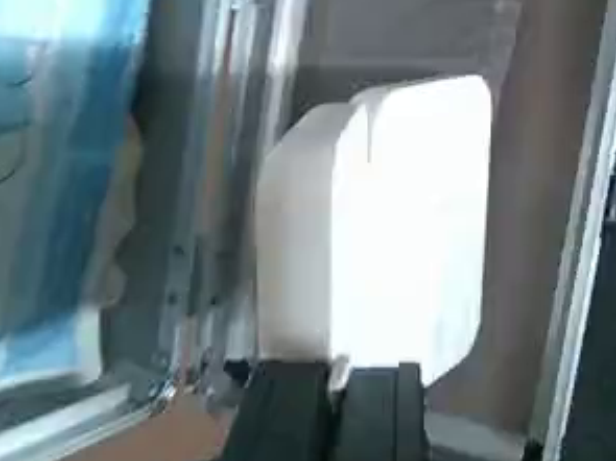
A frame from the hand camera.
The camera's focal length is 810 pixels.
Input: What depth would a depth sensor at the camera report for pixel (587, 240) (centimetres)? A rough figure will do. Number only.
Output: 29
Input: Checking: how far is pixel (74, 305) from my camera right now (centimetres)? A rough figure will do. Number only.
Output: 35
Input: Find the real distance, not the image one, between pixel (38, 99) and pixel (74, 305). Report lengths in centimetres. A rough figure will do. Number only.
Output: 10
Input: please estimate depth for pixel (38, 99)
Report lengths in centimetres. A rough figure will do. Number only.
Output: 30
